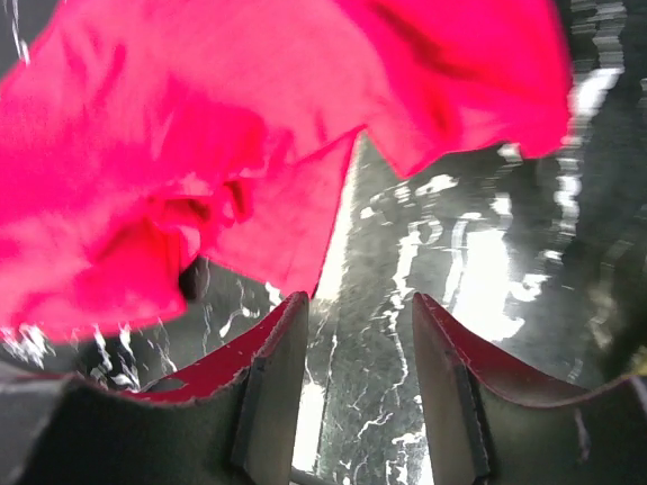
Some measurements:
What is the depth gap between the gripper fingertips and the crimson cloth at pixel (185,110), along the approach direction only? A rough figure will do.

Around 6 inches.

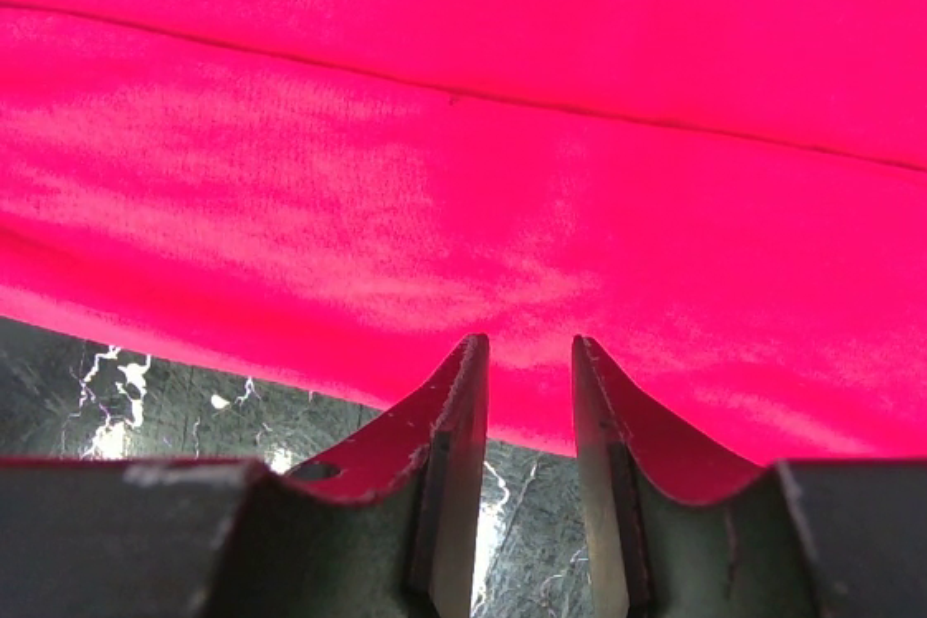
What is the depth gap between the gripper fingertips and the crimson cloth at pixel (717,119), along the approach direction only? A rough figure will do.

Around 3 inches.

